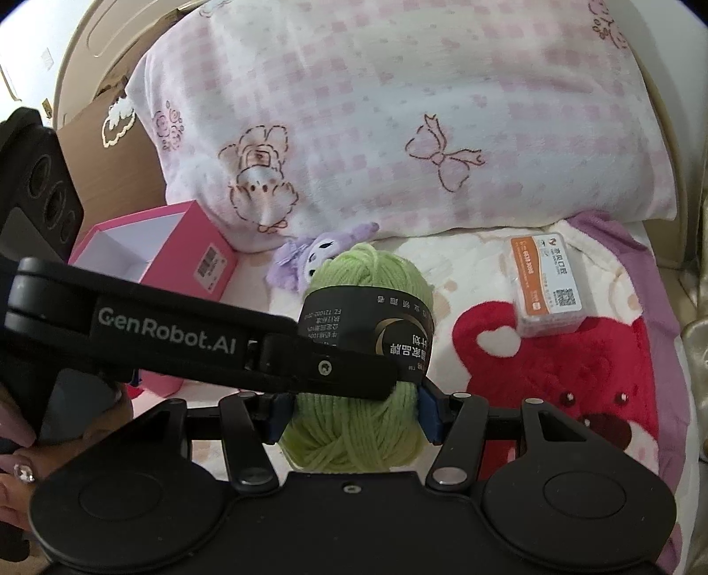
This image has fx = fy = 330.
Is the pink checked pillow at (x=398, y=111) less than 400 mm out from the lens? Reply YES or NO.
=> YES
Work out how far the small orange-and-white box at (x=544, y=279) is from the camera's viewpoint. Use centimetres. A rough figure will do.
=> 23 cm.
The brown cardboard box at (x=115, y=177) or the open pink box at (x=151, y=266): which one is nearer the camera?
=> The closer one is the open pink box.
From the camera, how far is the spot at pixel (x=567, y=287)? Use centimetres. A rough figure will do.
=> 22 cm from the camera.
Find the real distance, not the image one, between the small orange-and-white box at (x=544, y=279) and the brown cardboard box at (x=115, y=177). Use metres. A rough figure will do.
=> About 0.72 m apart.
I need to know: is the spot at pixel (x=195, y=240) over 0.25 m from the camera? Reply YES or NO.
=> YES
